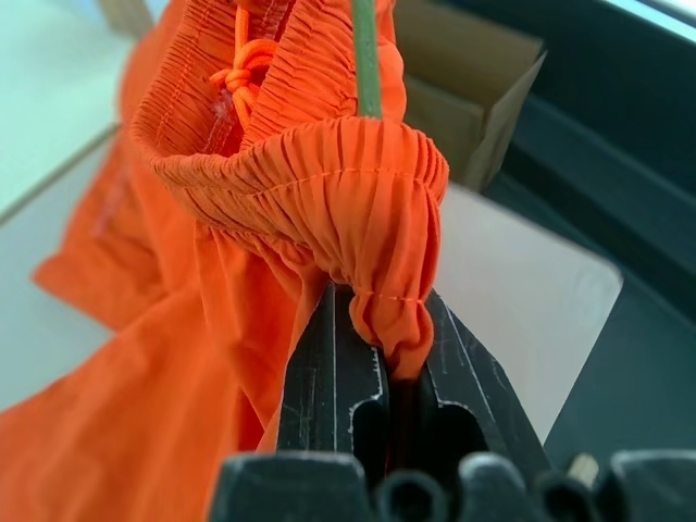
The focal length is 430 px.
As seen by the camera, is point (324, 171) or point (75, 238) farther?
point (75, 238)

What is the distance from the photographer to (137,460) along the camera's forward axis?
0.221m

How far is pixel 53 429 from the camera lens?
0.230m

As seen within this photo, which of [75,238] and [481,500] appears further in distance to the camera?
[75,238]

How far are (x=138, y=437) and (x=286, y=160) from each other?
0.215m

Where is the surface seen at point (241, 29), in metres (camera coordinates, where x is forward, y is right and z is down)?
(0.140, -0.033, -0.076)

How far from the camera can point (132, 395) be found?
235 mm

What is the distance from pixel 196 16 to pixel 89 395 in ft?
0.672

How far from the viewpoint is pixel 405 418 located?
0.064 meters

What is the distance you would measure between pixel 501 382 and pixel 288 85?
8.8cm

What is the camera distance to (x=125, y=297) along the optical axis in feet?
0.962

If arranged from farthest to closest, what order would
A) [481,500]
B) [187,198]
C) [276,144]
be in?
[187,198]
[276,144]
[481,500]

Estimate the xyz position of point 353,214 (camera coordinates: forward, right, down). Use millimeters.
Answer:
(65, 2, -7)

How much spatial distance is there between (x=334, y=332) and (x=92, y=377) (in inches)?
9.25

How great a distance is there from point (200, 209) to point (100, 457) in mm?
190

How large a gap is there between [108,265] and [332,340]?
29.8cm

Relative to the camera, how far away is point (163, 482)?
0.213 meters

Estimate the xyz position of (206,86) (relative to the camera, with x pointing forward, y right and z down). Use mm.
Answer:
(144, -46, -59)

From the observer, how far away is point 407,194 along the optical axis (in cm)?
6.3

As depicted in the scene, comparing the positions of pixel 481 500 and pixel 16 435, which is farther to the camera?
pixel 16 435

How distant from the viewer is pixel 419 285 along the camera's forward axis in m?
0.065

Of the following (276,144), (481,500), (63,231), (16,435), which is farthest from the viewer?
(63,231)

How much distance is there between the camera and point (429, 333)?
6.4 cm
